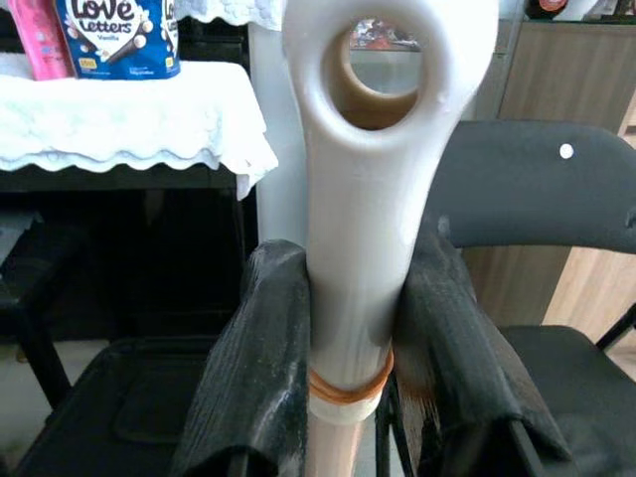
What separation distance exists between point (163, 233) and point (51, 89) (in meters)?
0.329

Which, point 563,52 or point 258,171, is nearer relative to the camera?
point 258,171

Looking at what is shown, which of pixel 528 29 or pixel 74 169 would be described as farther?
pixel 528 29

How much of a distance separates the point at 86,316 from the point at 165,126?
0.543 meters

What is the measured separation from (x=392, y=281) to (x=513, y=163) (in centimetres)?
57.0

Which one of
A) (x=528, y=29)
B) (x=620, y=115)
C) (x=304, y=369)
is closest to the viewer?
(x=304, y=369)

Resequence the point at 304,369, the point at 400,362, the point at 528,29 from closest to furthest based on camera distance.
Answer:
the point at 304,369 < the point at 400,362 < the point at 528,29

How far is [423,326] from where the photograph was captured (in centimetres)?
6.8

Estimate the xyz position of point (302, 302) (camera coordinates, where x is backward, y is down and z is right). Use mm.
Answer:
(-74, 12, -3)

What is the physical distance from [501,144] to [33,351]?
32.55 inches

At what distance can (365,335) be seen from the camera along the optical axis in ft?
0.280

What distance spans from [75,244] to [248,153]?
42.8cm

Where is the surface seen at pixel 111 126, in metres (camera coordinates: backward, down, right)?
(-0.560, -0.155, -0.289)

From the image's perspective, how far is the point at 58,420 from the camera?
27.53 inches

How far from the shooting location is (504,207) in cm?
57.2

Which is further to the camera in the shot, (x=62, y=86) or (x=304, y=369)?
(x=62, y=86)

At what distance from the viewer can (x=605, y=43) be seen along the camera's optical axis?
2.579 ft

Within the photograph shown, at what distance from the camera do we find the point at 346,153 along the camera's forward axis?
0.062 meters

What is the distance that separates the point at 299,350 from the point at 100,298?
3.089 feet

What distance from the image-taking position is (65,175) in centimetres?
59.1

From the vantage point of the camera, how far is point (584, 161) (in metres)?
0.579

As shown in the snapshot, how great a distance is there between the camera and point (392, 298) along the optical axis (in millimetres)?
80

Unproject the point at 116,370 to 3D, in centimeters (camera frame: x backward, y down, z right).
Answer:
(-79.9, 26.0, -40.2)
